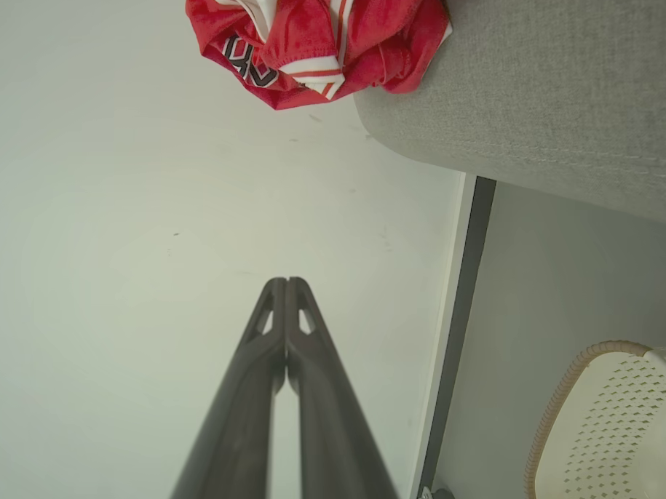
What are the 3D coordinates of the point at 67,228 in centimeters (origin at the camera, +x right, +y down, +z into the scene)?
(-44.3, -3.7, 56.3)

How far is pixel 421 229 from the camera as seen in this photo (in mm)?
688

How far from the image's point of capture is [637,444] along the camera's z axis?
0.433m

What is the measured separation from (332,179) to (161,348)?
470mm

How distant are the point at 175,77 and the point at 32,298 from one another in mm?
464

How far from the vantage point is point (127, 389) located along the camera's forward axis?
2.278 feet

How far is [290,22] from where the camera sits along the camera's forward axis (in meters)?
0.224

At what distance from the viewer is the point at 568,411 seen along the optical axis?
0.403 m

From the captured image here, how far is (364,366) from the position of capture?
79.1 centimetres

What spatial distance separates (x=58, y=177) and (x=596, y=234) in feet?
2.594

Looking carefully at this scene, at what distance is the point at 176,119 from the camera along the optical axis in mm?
543

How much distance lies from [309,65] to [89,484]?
1.053 meters

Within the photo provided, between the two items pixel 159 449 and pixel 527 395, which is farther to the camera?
pixel 159 449

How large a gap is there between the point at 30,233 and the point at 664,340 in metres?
0.908

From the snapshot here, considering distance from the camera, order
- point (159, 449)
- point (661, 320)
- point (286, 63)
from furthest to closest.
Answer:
point (159, 449) → point (661, 320) → point (286, 63)

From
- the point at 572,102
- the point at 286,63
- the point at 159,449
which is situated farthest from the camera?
the point at 159,449

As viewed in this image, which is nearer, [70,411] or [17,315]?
[17,315]

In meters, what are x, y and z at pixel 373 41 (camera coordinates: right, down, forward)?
(0.023, -0.120, 0.217)

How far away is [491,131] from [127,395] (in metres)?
0.804

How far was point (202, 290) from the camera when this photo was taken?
2.149ft

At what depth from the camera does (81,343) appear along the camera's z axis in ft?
2.091

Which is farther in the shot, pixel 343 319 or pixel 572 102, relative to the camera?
pixel 343 319

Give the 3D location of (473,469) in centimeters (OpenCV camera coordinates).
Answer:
(32.2, 50.2, 80.1)
